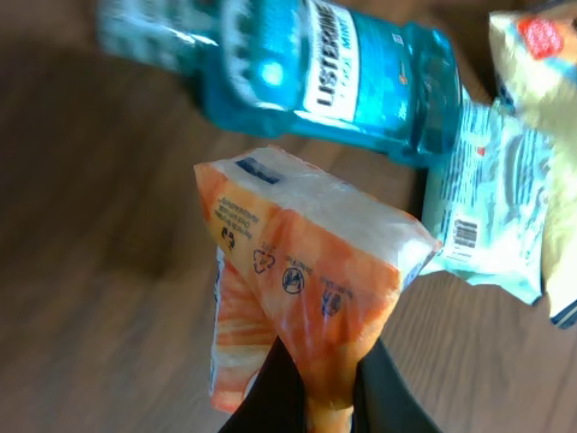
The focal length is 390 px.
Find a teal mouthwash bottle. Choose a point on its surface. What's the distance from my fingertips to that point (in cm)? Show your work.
Where the fingertips would meet: at (321, 357), depth ≈ 9.5 cm
Teal mouthwash bottle: at (305, 67), depth ≈ 17.4 cm
Ahead = object depth − fingertip depth = 17.4 − 9.5 = 7.9 cm
Right of the fingertips ≈ -0.7 cm
Down from the fingertips ≈ -10.0 cm
Total distance = √(ahead² + right² + down²) = √(7.9² + (-0.7)² + (-10.0)²) = 12.8 cm
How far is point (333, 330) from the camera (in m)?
0.073
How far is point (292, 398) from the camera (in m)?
0.062
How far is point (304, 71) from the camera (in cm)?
17.3
